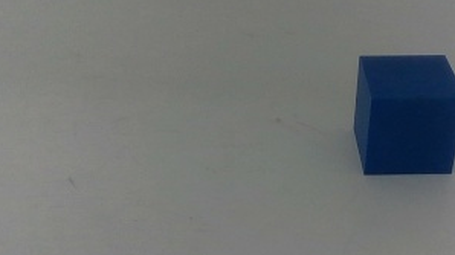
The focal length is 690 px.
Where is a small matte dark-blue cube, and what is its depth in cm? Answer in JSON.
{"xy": [411, 98], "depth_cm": 37.0}
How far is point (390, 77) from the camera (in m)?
0.39
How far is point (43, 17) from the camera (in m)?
0.57
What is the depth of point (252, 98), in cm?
46.7
